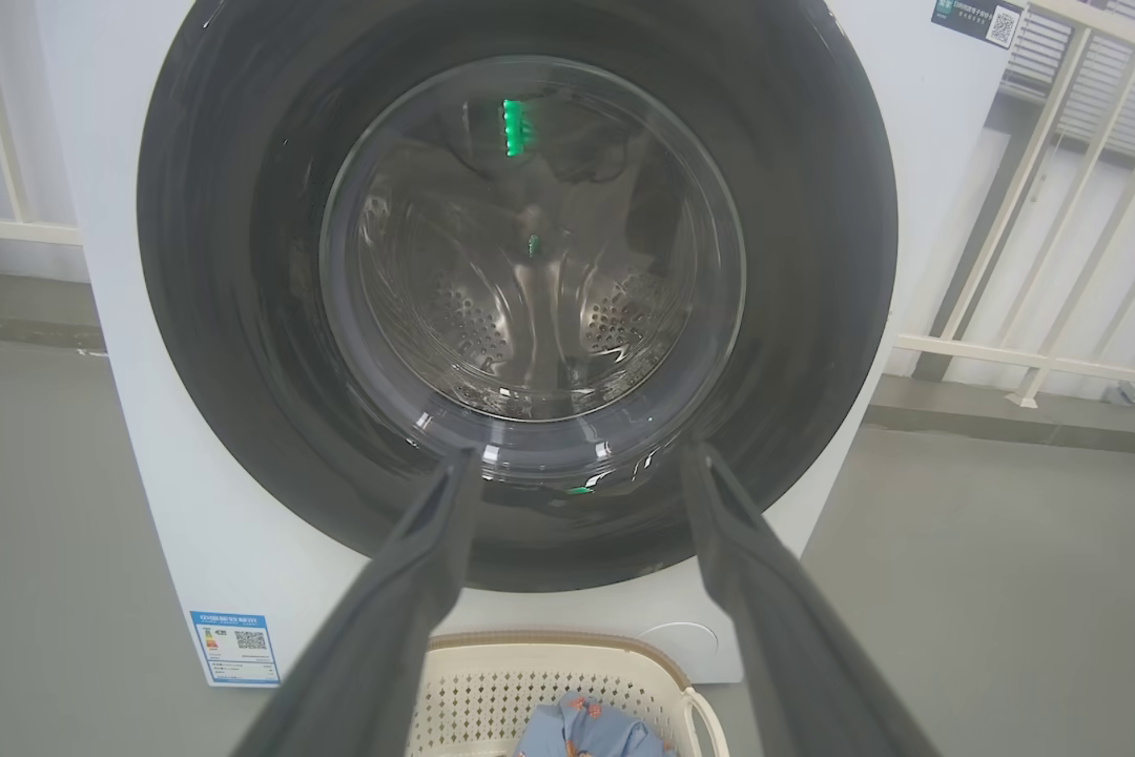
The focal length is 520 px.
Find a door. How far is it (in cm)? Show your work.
Location: (817, 263)
Edge pixels: (150, 295), (890, 295)
Size in the image = 890 - 150 = 740 px
Real size ≈ 45.9 cm
Distance from the camera = focal length * real size / size in the image = 520 * 45.9 / 740 = 32.3 cm
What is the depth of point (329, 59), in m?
0.269
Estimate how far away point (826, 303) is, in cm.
34.1
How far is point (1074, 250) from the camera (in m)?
1.189
